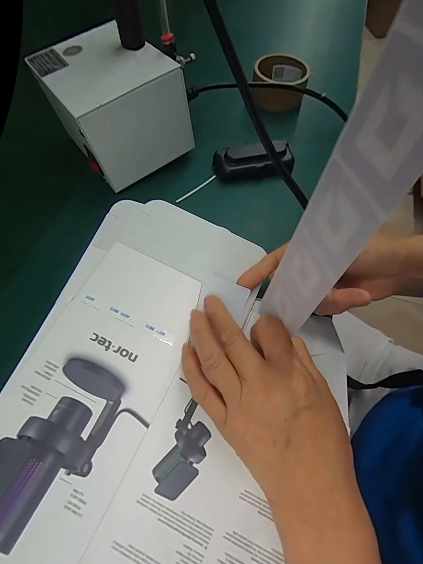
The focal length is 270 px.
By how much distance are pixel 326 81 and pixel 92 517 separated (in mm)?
785

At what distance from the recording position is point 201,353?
194mm

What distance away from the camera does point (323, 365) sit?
0.775 feet

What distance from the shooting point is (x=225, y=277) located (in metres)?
0.26

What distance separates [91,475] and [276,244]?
30.6 cm

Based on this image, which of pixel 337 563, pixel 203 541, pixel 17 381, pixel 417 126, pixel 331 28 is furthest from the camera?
pixel 331 28

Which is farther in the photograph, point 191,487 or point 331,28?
point 331,28

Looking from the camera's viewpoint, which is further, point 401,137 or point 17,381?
point 17,381

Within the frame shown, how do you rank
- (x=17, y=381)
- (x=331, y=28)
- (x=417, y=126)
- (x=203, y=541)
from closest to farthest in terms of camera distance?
1. (x=417, y=126)
2. (x=203, y=541)
3. (x=17, y=381)
4. (x=331, y=28)

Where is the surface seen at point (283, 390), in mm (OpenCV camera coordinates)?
(45, 68, 171)

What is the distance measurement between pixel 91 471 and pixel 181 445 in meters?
0.06

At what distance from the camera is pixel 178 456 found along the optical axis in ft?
0.66

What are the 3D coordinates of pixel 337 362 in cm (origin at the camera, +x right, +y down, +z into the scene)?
(11.1, 7.1, 24.0)

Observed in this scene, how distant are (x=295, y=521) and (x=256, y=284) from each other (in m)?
0.17

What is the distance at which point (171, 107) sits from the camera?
31.6 cm

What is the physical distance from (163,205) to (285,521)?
0.916 feet

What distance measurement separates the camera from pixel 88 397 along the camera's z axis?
21.2 centimetres

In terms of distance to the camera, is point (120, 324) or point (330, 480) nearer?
point (330, 480)

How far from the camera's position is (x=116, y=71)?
0.30 meters

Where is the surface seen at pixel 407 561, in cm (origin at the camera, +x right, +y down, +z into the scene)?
(17.2, 24.4, 23.8)

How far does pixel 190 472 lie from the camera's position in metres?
0.20

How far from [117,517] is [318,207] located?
0.770 ft

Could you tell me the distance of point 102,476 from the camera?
0.19m
